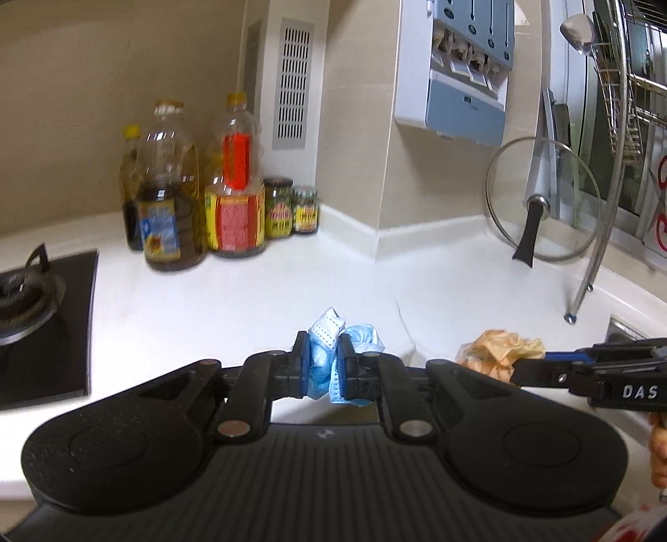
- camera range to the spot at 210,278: 0.49 metres.
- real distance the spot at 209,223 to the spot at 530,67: 0.90 metres.
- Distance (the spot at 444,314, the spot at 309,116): 0.50 metres.
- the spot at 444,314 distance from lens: 0.45 metres.
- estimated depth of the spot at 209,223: 0.53 metres.
